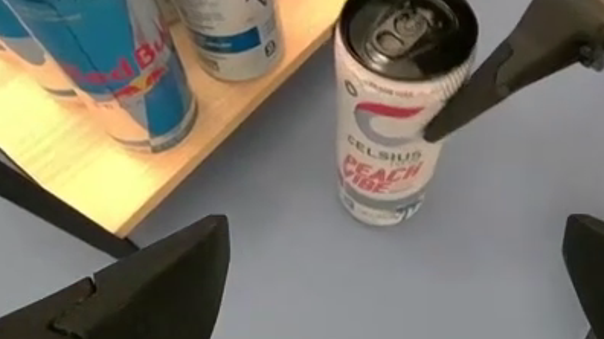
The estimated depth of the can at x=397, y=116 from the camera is 19.3 centimetres.
